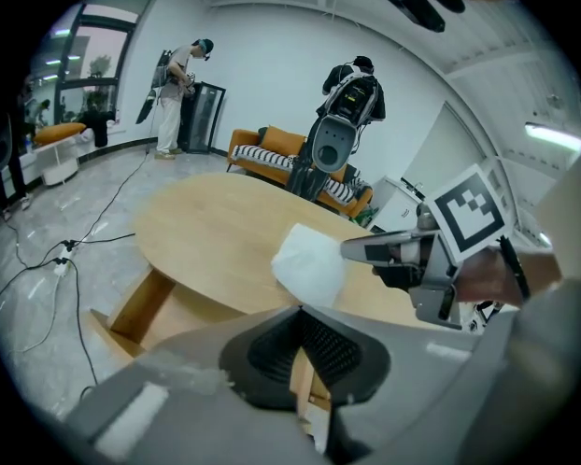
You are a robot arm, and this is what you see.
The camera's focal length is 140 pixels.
the spot at (x=175, y=263) further than 0.3 metres from cam
(yes/no) No
Which one is less deep in the scene, the spot at (x=284, y=192) or the spot at (x=222, y=138)? spot at (x=284, y=192)
Is the camera more than 0.8 metres away from the spot at (x=358, y=179)? (yes/no) Yes
Based on this photo, what's the distance between the spot at (x=228, y=190) and the spot at (x=412, y=165) in m? Roughly is fine. Digits only. 2.5
How far into the scene is the spot at (x=228, y=190), counting from the camera in m? Roughly is fine. Digits only. 0.4
How far from the camera would you say the spot at (x=219, y=156) is in m? Roughly is fine. Digits only. 2.0
Please report the distance between the lens and the spot at (x=412, y=165). [m] Roughly is fine. Digits only. 1.6
